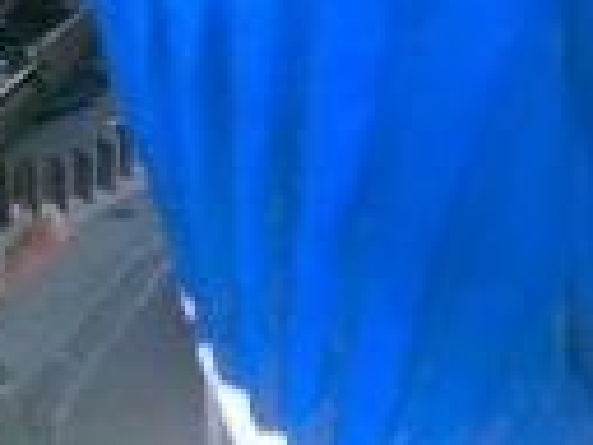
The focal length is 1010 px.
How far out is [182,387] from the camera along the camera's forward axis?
0.272ft

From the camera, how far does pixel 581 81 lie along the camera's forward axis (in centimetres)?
4.1

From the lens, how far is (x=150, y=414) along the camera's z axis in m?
0.079

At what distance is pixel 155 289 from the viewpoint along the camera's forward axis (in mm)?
78

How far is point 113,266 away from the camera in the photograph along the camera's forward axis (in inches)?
3.10

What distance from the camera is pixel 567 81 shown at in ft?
0.136

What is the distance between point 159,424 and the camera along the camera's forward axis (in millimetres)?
80

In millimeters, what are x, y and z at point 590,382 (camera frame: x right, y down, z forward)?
(15, 8, 49)

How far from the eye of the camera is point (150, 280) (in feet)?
0.258

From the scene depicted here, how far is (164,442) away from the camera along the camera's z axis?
0.081 m
